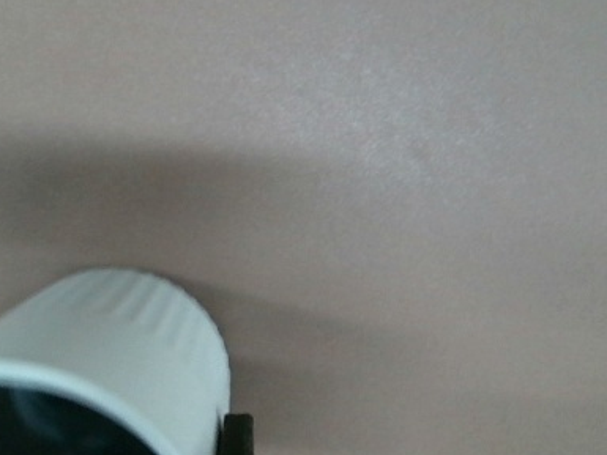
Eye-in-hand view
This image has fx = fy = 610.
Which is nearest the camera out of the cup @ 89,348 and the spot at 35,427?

It's the cup @ 89,348.

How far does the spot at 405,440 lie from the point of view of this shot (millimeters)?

Close to 211 millimeters.

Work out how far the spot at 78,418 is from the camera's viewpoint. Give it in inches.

7.7 inches from the camera.

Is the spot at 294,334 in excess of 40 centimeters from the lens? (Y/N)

N

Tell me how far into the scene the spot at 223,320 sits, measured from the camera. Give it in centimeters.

About 19.9 centimeters from the camera.

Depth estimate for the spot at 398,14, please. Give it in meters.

Roughly 0.189 meters.

